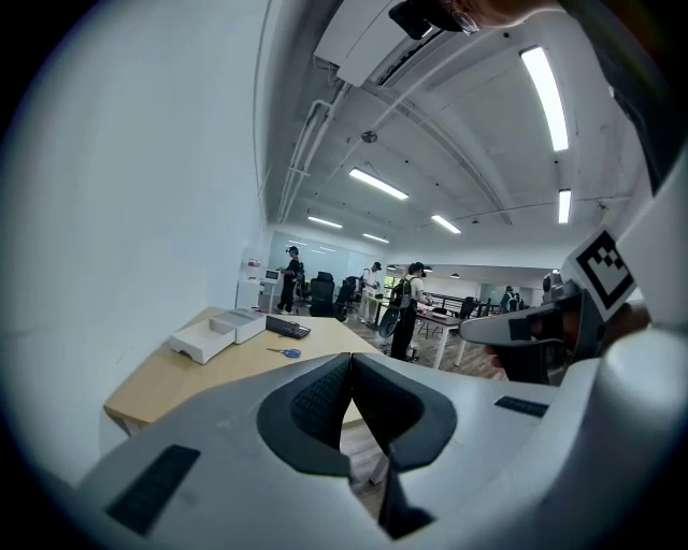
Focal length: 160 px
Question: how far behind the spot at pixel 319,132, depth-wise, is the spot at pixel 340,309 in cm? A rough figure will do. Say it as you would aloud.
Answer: one hundred forty-seven centimetres

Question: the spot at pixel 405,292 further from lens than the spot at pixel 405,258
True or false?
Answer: false

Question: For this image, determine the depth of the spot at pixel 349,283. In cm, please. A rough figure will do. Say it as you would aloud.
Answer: three hundred eight centimetres

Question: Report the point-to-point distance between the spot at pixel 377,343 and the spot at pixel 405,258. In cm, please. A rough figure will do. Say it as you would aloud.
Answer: three hundred forty-two centimetres

